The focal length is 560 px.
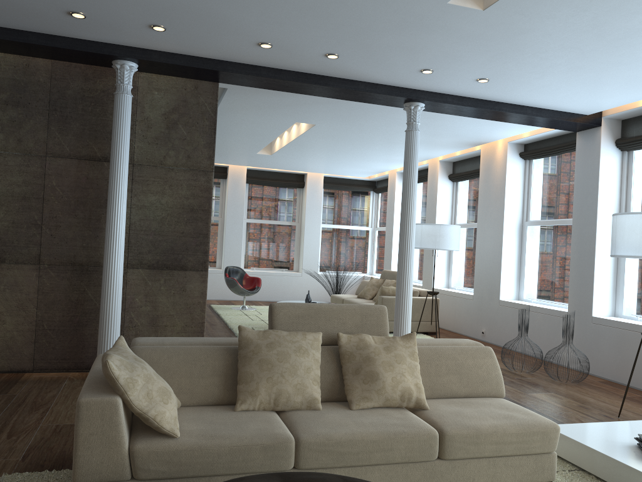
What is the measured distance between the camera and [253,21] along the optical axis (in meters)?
4.24

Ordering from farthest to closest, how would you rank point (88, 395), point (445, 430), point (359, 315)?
point (359, 315), point (445, 430), point (88, 395)

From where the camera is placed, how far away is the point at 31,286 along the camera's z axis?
513 centimetres

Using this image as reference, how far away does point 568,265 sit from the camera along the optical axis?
7.34 meters

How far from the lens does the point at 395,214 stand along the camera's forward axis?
39.1 feet

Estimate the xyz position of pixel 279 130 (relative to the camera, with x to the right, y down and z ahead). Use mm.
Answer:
(-621, -1638, 8278)

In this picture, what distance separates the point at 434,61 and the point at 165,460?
392cm

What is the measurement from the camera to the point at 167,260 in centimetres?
548

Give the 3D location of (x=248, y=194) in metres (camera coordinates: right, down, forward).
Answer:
(-1.68, -1.08, 12.90)

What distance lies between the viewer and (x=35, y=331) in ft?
16.9

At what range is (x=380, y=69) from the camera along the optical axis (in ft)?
17.1

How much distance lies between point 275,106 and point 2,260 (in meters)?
3.46

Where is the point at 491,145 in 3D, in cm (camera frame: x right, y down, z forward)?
(263, -148, 860)

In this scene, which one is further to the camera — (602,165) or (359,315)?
(602,165)

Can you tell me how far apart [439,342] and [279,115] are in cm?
441

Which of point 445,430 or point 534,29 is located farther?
point 534,29

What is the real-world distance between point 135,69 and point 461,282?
670 cm

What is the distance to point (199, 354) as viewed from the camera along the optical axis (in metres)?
3.19

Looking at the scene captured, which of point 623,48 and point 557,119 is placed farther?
point 557,119

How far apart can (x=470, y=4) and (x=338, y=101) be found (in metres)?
2.74

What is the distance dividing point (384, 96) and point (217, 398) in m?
3.75

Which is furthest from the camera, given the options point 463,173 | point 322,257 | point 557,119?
point 322,257

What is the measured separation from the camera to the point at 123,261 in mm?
5358
